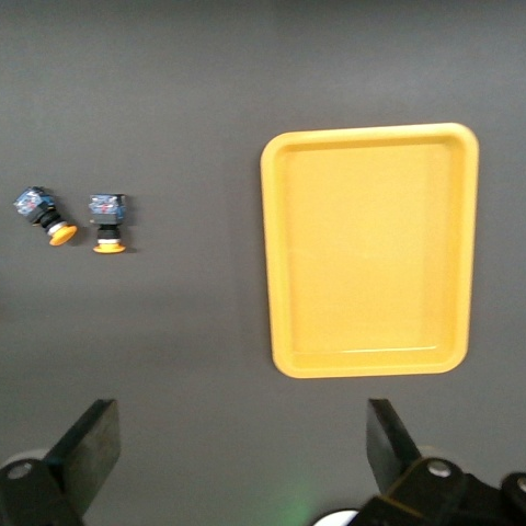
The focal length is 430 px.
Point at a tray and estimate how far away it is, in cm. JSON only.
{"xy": [368, 249], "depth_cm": 57.7}
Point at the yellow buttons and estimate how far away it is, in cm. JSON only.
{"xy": [46, 215], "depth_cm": 56.5}
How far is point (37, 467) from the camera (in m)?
0.111
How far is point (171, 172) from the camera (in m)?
0.568
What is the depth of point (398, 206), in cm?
56.1
